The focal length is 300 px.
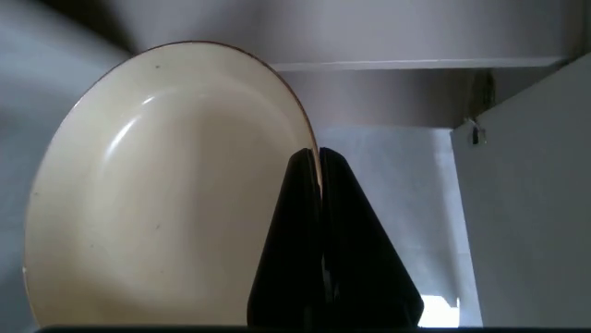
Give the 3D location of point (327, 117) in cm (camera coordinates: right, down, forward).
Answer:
(6.7, -9.6, 59.4)

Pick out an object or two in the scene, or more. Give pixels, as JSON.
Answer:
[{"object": "dish", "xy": [158, 176]}]

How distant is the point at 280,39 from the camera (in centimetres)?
31.2

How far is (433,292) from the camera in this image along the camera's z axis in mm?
632

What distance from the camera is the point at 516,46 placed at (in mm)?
264

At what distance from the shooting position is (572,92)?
0.253 metres

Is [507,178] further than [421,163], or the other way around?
[421,163]

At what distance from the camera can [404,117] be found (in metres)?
0.563

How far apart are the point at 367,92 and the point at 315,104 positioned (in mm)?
101

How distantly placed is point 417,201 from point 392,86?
0.842ft

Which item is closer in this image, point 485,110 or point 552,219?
point 552,219

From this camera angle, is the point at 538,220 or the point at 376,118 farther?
the point at 376,118

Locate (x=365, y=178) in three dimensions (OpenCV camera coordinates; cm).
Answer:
(16.3, 2.7, 68.2)

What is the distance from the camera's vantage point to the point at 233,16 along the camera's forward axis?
0.324 m

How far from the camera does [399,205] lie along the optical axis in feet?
2.167

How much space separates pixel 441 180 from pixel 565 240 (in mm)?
374

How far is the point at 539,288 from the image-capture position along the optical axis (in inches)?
12.96

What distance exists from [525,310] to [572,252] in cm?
13.8
